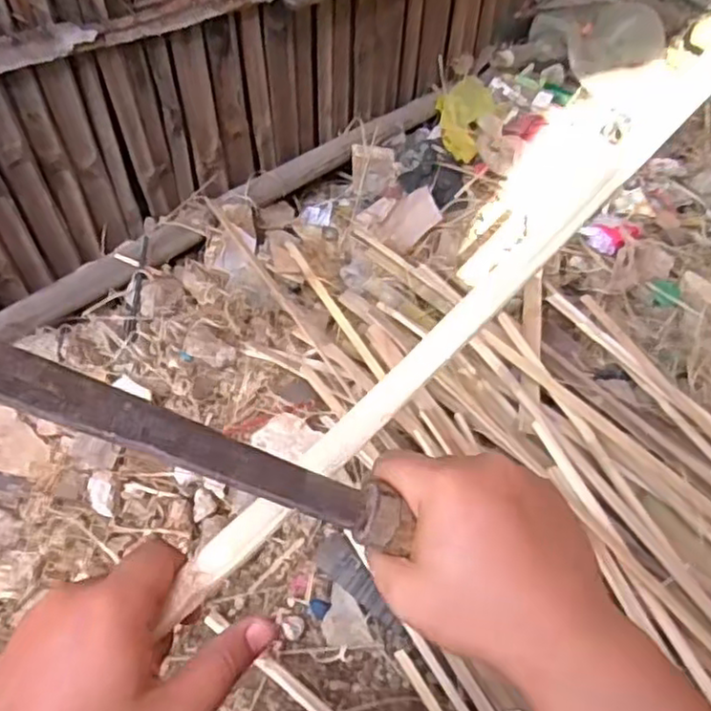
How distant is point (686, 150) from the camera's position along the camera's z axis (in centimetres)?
122.6

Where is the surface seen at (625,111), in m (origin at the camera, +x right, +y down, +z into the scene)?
(0.488, -0.442, 1.259)

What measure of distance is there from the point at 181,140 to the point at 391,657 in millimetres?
712

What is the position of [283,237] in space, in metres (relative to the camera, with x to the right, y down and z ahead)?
(-0.108, -0.177, 1.046)

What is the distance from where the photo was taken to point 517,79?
1.31m

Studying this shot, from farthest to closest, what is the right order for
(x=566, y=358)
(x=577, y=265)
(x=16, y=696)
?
1. (x=577, y=265)
2. (x=566, y=358)
3. (x=16, y=696)

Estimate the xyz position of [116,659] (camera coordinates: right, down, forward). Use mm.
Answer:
(-102, 130, 298)

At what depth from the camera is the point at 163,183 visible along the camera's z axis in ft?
3.22

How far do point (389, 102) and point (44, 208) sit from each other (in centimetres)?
65.0

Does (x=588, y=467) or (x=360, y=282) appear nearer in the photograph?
(x=588, y=467)

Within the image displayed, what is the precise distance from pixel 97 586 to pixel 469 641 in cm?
16.7

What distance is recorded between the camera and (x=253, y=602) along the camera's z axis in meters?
0.78

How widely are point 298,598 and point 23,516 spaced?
0.32 meters

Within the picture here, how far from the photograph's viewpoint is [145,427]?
0.31 meters

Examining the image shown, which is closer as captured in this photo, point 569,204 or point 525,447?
point 525,447

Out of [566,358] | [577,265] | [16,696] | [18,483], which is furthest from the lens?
[577,265]

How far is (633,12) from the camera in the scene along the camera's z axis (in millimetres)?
1294

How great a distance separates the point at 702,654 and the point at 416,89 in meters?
1.01

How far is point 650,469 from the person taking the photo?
792mm

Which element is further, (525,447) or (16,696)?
(525,447)

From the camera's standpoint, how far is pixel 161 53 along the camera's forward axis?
0.87 metres

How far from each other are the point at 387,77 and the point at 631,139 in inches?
17.38

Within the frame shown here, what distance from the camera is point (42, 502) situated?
30.91 inches
